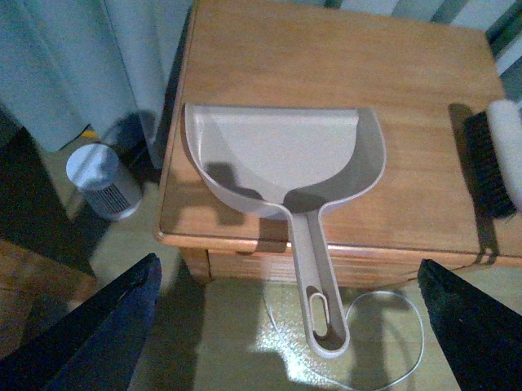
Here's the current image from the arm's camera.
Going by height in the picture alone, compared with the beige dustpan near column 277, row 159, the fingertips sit lower.
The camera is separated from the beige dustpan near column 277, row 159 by 394 millimeters.
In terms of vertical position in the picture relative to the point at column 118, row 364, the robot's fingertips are further up.
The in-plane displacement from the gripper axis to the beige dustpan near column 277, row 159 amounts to 12 millimeters right and 85 millimeters down.
